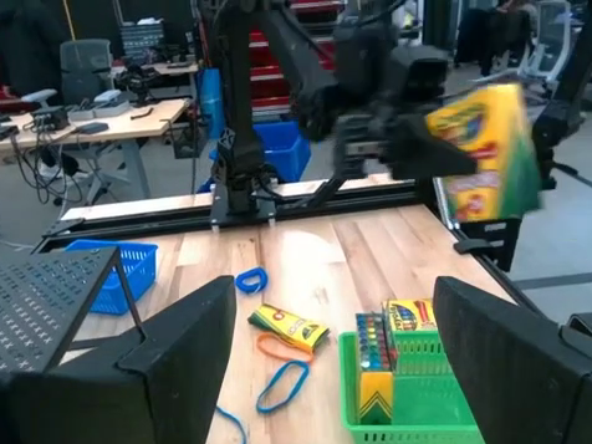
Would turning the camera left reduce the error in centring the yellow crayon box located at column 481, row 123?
no
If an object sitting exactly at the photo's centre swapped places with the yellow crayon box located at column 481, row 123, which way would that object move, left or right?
right
